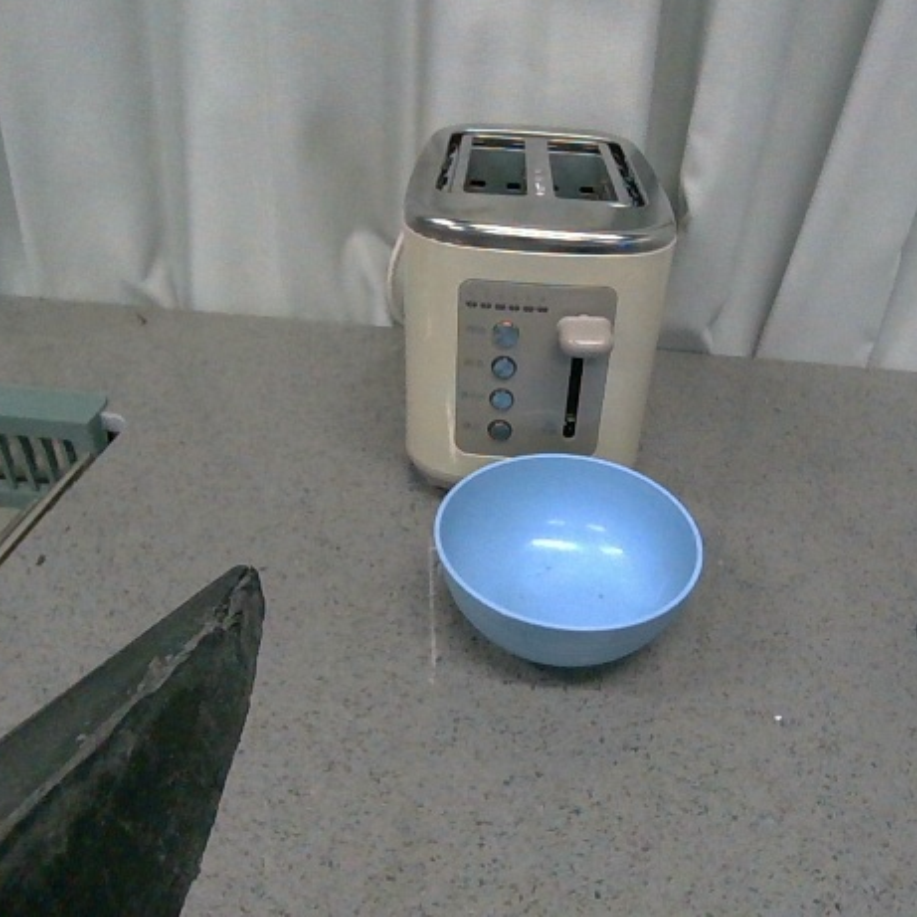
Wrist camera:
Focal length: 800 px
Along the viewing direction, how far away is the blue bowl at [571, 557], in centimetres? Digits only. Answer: 46.0
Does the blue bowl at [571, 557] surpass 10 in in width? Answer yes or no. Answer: No.
